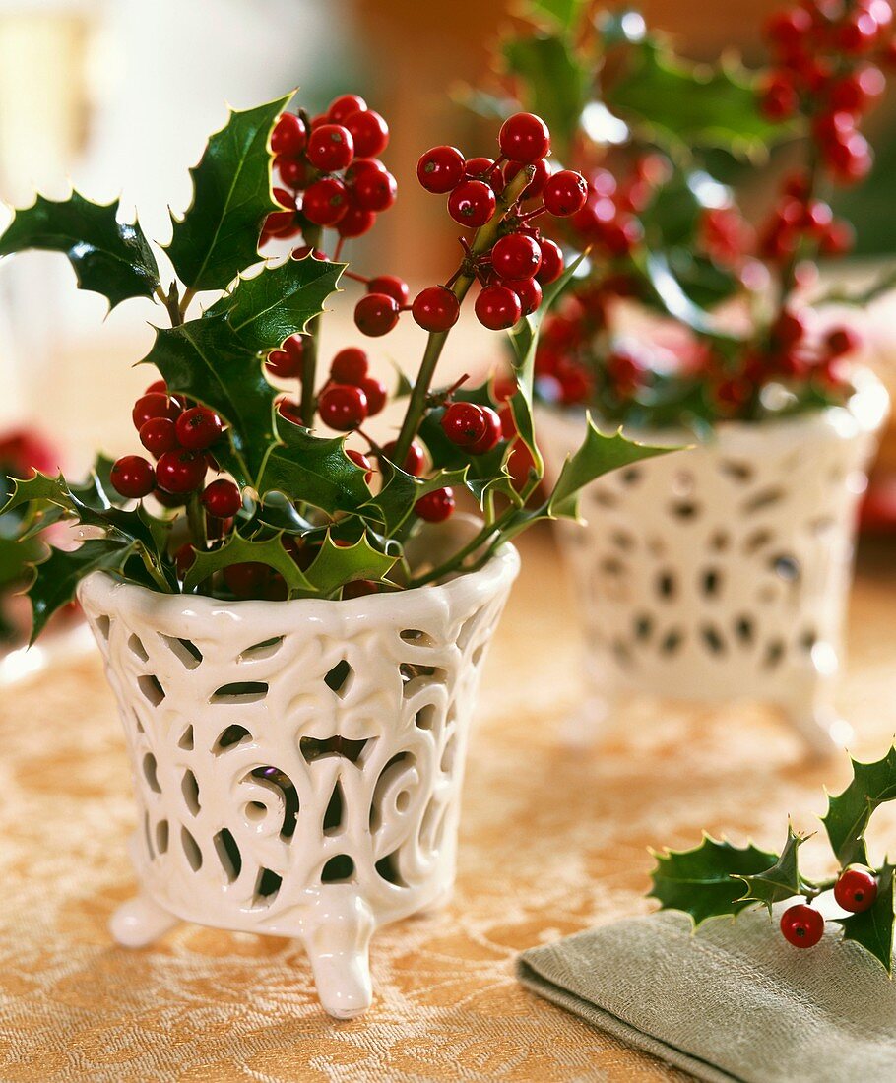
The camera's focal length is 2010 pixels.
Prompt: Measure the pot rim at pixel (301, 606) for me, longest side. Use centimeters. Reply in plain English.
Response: 9.0 cm or so.

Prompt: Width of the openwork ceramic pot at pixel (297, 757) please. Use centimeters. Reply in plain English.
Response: Around 9.6 cm across.

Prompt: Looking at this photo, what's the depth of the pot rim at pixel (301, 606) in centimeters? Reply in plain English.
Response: Roughly 41.2 cm from the viewpoint.

